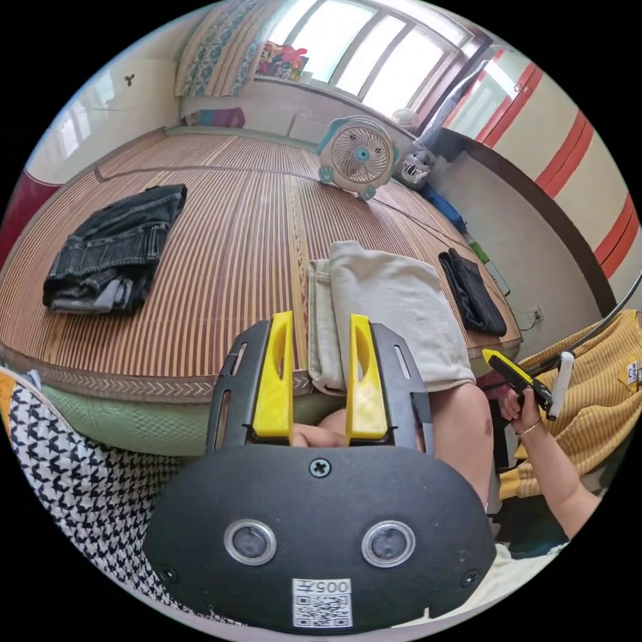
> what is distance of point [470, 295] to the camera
Approximately 56.8 centimeters.
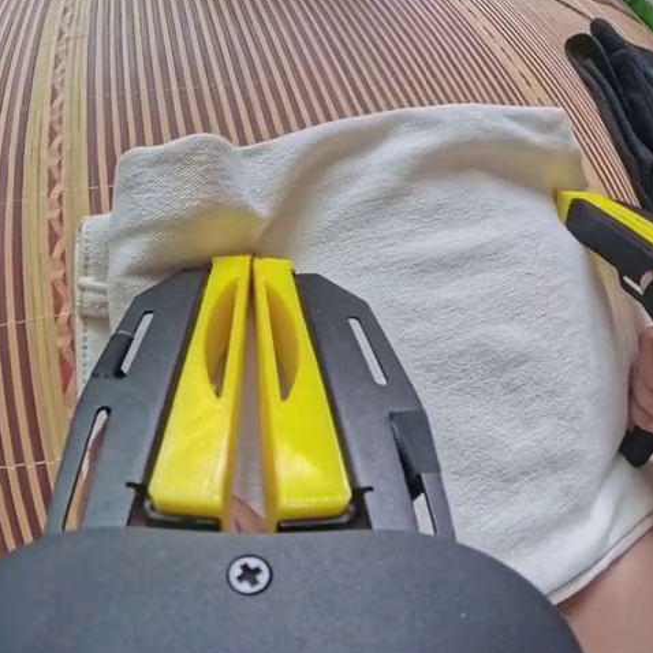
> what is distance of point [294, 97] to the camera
Approximately 25.8 centimeters.
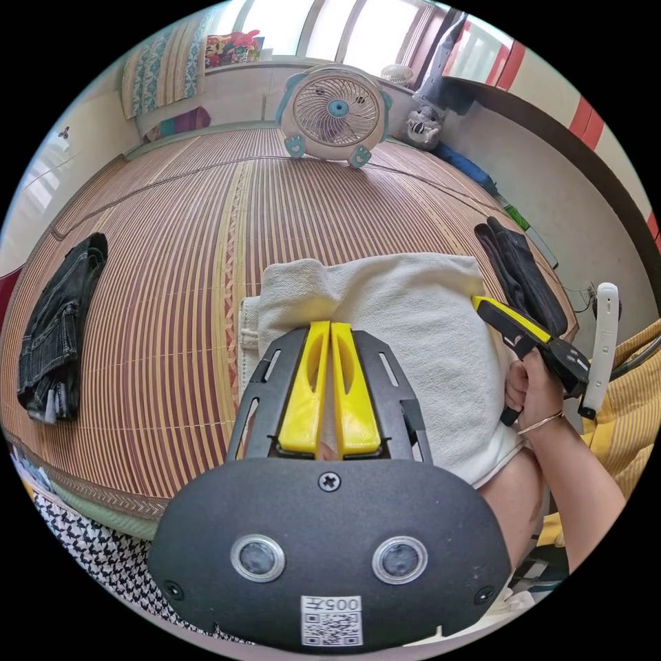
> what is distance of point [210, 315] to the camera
Approximately 20.1 centimeters.
